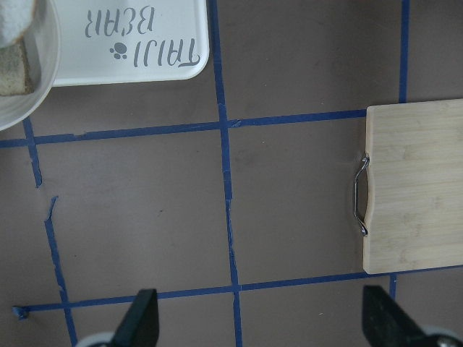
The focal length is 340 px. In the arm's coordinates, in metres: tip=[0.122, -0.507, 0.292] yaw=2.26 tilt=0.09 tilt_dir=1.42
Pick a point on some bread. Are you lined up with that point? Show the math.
Bread: at (15, 79)
Spot straight below the gripper: (229, 178)
Error right in the image ~ -0.222 m
Error up in the image ~ 0.126 m
Image right, in the arm's axes = (cos(yaw), sin(yaw)) = (cos(2.26), sin(2.26)) = (-0.636, 0.772)
Image up, in the arm's axes = (-sin(yaw), cos(yaw)) = (-0.772, -0.636)
Move = error right * image right + error up * image up = -0.222 * (-0.636, 0.772) + 0.126 * (-0.772, -0.636) = (0.044, -0.252) m
New position = tip + move = (0.122, -0.507) + (0.044, -0.252) = (0.166, -0.759) m
Length of the move = sqrt(0.044**2 + (-0.252)**2) = 0.256 m
Lined up (within 0.02 m)? 0.256 >= 0.02, so no
